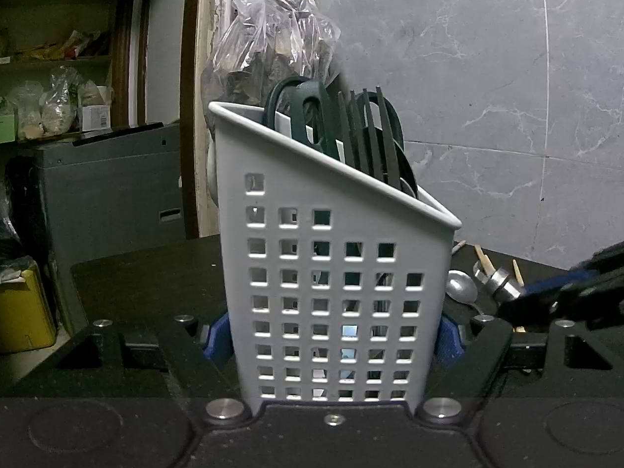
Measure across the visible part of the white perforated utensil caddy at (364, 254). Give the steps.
Real span ≈ 6.8 cm
Edges: (222, 257), (449, 253)
Span in pixels = √((449 - 222)² + (257 - 253)²) = 227 px
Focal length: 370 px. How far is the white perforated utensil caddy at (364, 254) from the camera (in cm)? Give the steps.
Distance = focal length × real span / span in pixels = 370 × 6.8 / 227 = 11.1 cm
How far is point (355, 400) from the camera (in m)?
0.117
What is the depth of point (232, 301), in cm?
11.1
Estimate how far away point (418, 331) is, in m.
0.111
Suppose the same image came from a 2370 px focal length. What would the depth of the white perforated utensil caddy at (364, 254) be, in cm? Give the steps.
Distance = focal length × real span / span in pixels = 2370 × 6.8 / 227 = 71.0 cm
